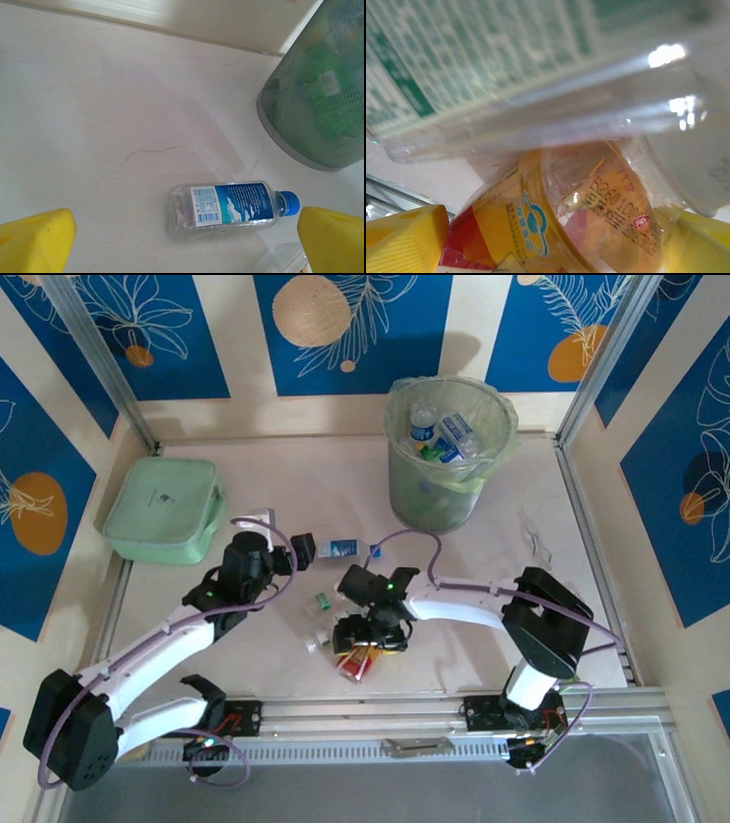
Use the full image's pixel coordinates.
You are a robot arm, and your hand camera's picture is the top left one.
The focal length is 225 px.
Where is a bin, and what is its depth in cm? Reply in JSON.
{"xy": [319, 96], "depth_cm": 30.1}
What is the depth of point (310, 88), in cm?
31.0
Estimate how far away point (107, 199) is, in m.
0.254
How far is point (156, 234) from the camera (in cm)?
24.8
